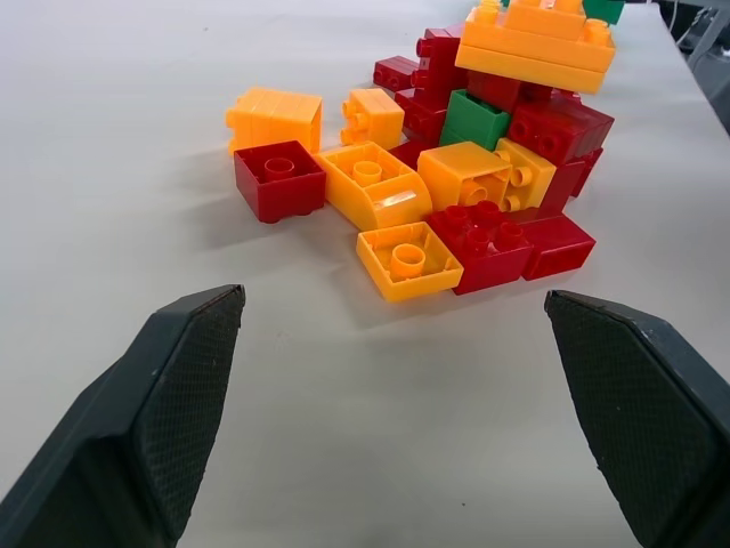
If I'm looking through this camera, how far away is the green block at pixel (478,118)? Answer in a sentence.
The green block at pixel (478,118) is at a depth of 0.208 meters.

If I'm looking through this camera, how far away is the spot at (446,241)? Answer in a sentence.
The spot at (446,241) is at a depth of 0.171 meters.

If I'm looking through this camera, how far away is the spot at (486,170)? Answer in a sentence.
The spot at (486,170) is at a depth of 0.182 meters.

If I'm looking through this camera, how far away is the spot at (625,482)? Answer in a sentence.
The spot at (625,482) is at a depth of 0.073 meters.

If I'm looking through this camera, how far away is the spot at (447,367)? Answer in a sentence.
The spot at (447,367) is at a depth of 0.152 meters.

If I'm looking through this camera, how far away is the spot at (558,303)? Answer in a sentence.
The spot at (558,303) is at a depth of 0.101 meters.

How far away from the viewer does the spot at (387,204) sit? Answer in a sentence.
The estimated depth of the spot at (387,204) from the camera is 0.180 meters.

